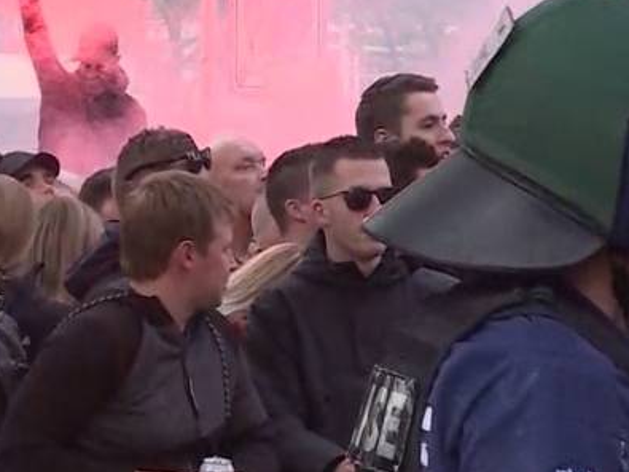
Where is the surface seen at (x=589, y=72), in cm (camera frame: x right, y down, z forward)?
(33, -20, 215)

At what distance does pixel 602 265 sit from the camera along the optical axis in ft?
7.22

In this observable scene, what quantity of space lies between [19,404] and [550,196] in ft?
5.70

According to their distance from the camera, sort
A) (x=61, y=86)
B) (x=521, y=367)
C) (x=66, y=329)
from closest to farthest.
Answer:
(x=521, y=367)
(x=66, y=329)
(x=61, y=86)

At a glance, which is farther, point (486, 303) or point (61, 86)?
point (61, 86)

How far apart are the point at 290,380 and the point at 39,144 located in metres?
6.07

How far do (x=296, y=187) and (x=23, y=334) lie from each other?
2.63ft

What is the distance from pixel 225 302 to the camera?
461 cm

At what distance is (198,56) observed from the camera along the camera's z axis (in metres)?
10.3

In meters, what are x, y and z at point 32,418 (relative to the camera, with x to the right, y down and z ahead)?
(-0.55, 0.36, 3.59)

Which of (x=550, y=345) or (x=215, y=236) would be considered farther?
(x=215, y=236)

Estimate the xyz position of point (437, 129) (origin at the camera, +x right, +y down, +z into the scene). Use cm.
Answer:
(38, -33, 559)

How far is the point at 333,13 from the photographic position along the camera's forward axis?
10082 millimetres

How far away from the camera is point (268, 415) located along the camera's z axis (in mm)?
4047

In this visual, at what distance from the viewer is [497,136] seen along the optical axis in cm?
223

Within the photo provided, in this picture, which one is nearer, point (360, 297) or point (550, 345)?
point (550, 345)

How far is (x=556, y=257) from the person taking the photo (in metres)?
2.12

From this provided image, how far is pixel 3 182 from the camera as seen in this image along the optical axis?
4926mm

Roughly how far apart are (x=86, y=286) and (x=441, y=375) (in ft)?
8.11

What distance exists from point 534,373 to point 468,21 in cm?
934

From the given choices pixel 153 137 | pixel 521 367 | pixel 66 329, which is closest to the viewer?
pixel 521 367

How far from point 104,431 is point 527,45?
1.74 meters

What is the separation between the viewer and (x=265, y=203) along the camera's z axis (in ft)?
18.7
